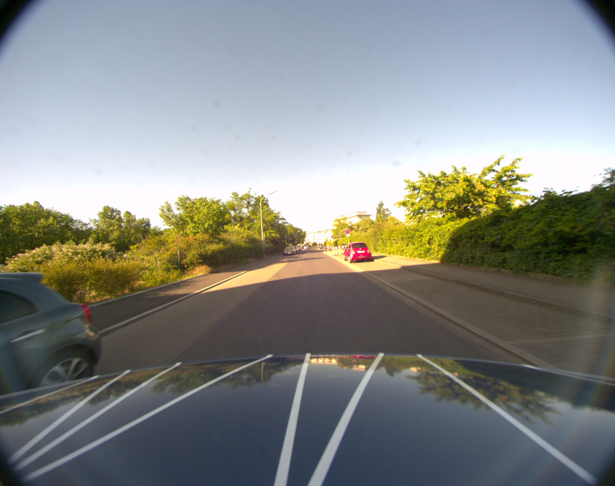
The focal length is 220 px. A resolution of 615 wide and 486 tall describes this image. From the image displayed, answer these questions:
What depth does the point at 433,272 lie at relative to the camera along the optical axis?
906cm

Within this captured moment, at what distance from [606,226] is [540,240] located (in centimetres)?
120

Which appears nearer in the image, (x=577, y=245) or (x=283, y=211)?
(x=577, y=245)

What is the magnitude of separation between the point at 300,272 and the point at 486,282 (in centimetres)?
866

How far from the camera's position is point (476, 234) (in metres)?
8.13

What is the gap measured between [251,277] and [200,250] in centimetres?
457

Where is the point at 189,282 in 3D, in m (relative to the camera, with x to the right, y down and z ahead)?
(-6.09, 1.89, 11.03)

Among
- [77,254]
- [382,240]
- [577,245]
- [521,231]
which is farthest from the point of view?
[382,240]

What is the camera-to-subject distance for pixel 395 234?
1686 centimetres

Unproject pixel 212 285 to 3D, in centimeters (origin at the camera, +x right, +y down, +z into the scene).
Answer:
(-457, 191, 1027)

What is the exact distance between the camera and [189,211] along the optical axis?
106ft

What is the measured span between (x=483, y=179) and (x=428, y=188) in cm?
311

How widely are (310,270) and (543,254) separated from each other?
10.0 m

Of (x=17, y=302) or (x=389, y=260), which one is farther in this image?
(x=389, y=260)

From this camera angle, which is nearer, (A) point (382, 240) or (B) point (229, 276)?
(B) point (229, 276)

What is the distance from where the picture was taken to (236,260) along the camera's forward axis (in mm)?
18764

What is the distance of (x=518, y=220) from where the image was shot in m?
6.63

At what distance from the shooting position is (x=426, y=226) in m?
12.3

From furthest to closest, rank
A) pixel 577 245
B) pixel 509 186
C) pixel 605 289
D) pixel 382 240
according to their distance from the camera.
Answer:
1. pixel 382 240
2. pixel 509 186
3. pixel 577 245
4. pixel 605 289

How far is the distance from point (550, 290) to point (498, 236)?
2.35m

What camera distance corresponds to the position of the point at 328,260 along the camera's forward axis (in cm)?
2039

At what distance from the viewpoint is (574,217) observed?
5.16 m

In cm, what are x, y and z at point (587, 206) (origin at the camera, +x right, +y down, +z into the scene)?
(658, -93, 509)
